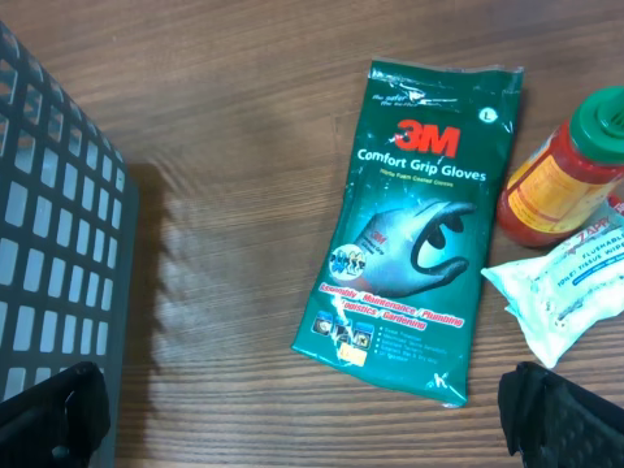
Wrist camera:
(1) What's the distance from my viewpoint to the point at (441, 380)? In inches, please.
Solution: approx. 12.5 in
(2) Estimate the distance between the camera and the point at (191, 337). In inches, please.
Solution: approx. 15.0 in
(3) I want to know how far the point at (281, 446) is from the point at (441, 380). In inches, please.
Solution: approx. 5.5 in
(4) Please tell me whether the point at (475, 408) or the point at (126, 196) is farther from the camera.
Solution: the point at (126, 196)
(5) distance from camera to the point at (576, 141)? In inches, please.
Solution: approx. 9.1 in
